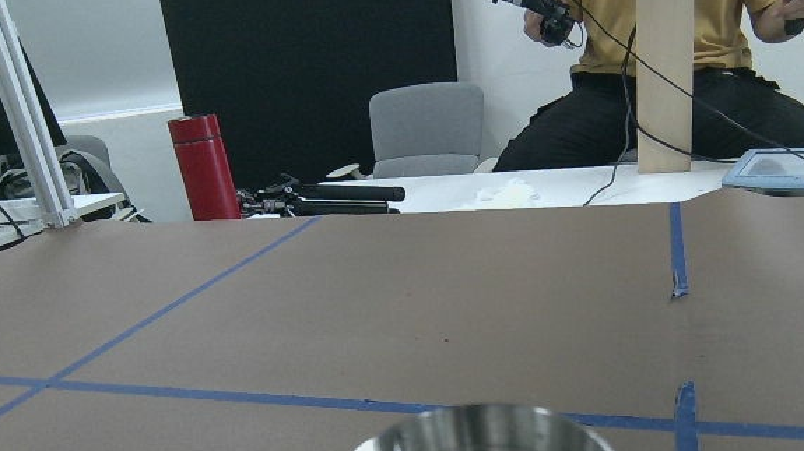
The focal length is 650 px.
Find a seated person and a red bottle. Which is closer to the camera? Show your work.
Seated person: at (718, 34), depth ~ 148.7 cm
Red bottle: at (200, 164), depth ~ 86.6 cm
Comparison: 86.6 < 148.7
Closer to the camera: red bottle
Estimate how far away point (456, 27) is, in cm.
240.5
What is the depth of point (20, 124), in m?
0.818
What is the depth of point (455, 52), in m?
2.392
